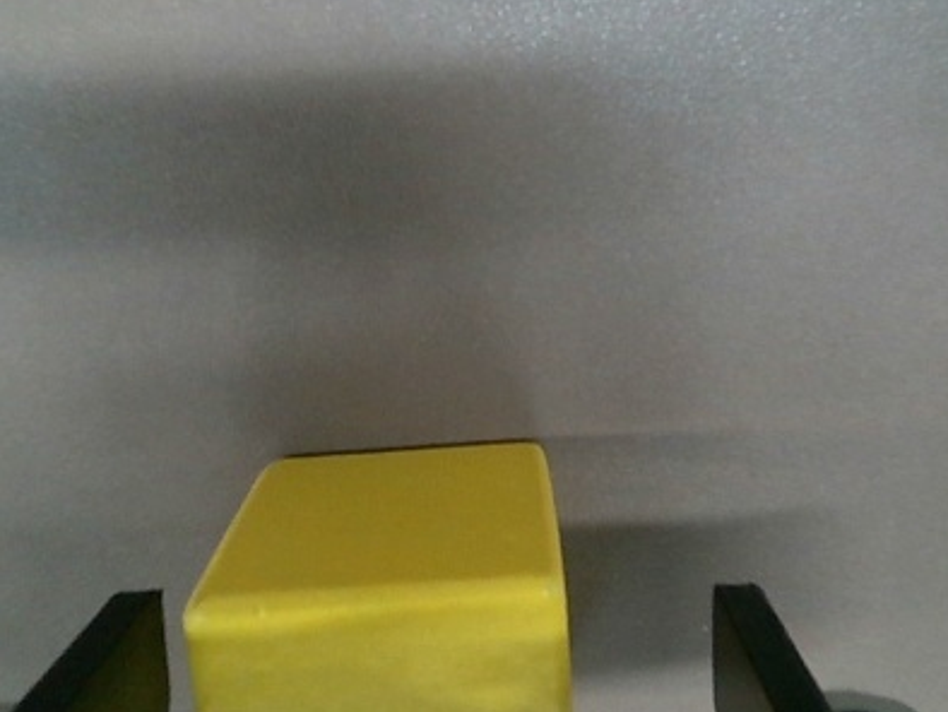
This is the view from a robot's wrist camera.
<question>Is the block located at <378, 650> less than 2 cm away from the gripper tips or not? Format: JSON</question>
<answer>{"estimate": false}</answer>
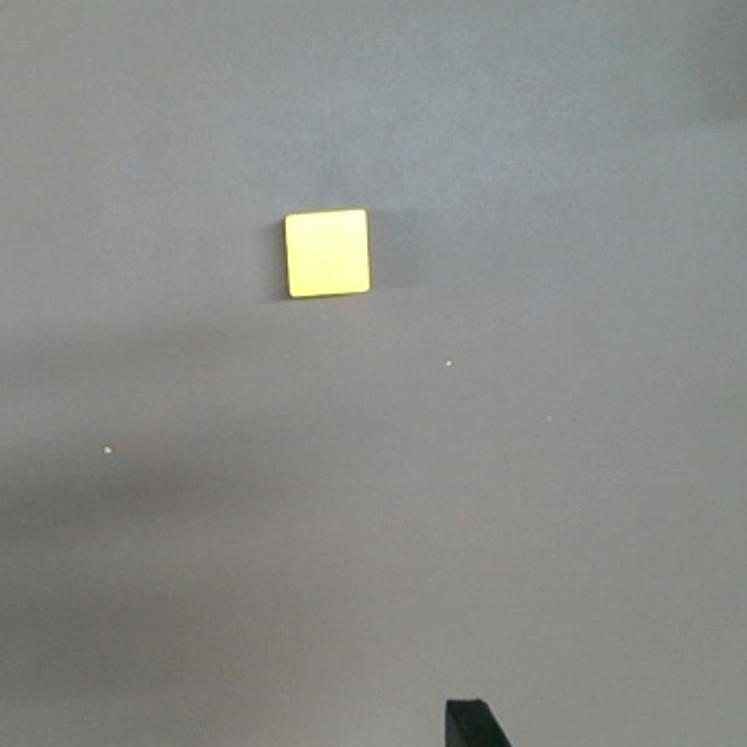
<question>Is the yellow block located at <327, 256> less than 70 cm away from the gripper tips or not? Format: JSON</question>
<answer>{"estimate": true}</answer>
